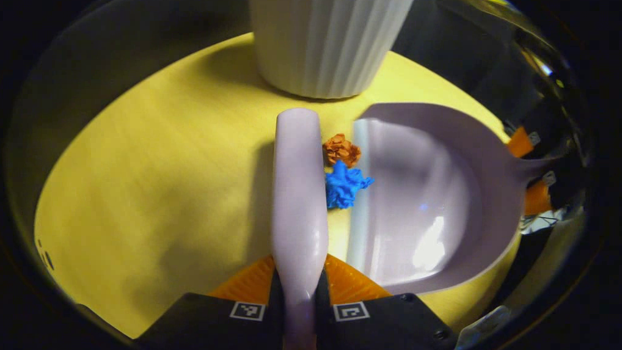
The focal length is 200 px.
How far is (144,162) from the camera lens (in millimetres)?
170

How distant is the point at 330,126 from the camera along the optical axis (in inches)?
8.79

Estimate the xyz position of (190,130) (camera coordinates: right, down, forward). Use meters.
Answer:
(-0.140, -0.058, 0.192)

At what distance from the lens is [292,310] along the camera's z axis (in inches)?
3.20

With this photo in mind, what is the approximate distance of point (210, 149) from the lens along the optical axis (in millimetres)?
188

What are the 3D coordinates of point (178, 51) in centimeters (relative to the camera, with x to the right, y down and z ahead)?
(-24.2, -25.9, 22.7)

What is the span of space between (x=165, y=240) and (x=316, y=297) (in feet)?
0.523

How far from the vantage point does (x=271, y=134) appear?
0.207 meters

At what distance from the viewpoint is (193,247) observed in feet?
0.489

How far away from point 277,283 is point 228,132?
0.586ft

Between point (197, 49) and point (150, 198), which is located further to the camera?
point (197, 49)

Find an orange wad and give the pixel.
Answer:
(340, 150)

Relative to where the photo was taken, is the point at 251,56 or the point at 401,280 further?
the point at 251,56

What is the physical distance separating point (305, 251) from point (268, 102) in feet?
0.672

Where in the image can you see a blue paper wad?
(342,184)

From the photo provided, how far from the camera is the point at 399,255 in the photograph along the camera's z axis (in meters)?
0.161

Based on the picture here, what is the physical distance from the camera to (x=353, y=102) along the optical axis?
9.74 inches

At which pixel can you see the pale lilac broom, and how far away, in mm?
(299, 187), 116 mm

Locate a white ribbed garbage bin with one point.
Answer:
[330, 16]

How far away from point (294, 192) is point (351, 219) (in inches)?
3.32

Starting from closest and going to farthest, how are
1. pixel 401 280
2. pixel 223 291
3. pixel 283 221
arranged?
pixel 223 291
pixel 283 221
pixel 401 280

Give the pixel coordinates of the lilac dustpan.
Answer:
[431,199]
